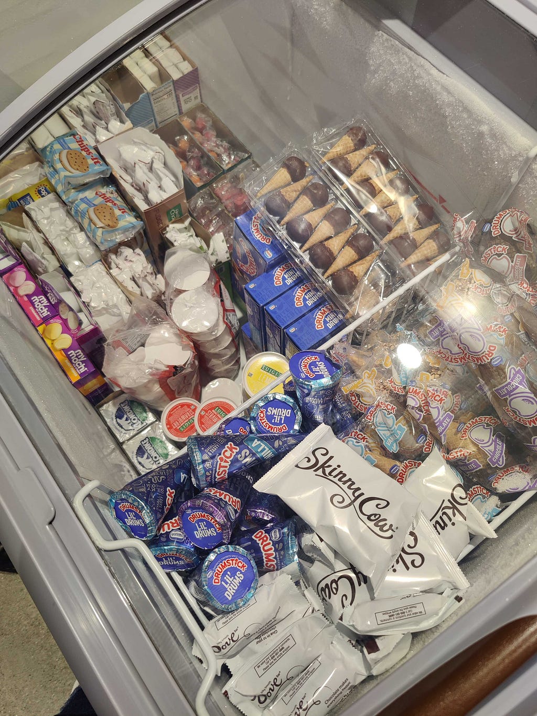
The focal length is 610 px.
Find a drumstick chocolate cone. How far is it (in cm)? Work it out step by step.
Pixel: (352, 252)
Endpoints: (324, 276), (370, 236)
Size in pixels = √((370 - 324)² + (276 - 236)²) = 61 px
Physical size ≈ 7.9 cm
Depth = focal length × physical size / size in pixels = 610 × 7.9 / 61 = 79.0 cm
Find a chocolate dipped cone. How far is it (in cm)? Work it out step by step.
Pixel: (429, 249)
Endpoints: (401, 265), (449, 237)
Size in pixels = √((449 - 401)² + (265 - 237)²) = 56 px
Physical size ≈ 7.1 cm
Depth = focal length × physical size / size in pixels = 610 × 7.1 / 56 = 77.3 cm
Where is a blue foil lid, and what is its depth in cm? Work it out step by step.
Pixel: (229, 577)
Endpoints: (226, 611), (231, 545)
Size in pixels = √((231 - 226)² + (611 - 545)²) = 66 px
Physical size ≈ 6.6 cm
Depth = focal length × physical size / size in pixels = 610 × 6.6 / 66 = 61.0 cm
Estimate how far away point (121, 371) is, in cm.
79.4
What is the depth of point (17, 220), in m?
0.901
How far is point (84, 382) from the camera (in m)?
0.832
